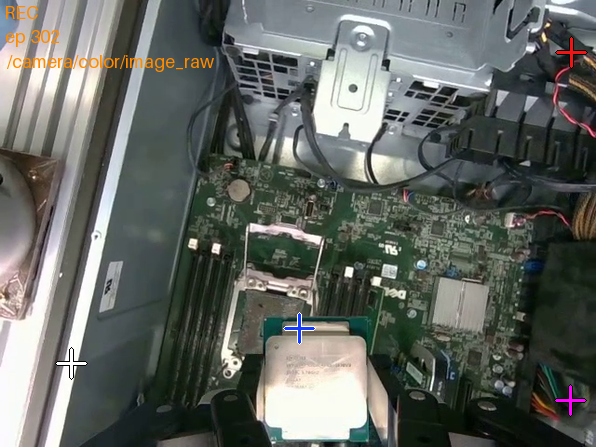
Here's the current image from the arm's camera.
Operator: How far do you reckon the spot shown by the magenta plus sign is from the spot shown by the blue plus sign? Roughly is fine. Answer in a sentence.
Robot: The distance from the spot shown by the magenta plus sign to the spot shown by the blue plus sign is 25cm.
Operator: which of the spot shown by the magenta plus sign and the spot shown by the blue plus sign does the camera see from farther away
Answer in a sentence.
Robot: Given the spot shown by the magenta plus sign and the spot shown by the blue plus sign, the farther one from the lens is the spot shown by the magenta plus sign.
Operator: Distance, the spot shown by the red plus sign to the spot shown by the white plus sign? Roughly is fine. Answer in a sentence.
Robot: As the crow flies, the spot shown by the red plus sign to the spot shown by the white plus sign is 35cm.
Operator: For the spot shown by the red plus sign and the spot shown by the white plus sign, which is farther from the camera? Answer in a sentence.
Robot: Given the spot shown by the red plus sign and the spot shown by the white plus sign, the farther one from the lens is the spot shown by the red plus sign.
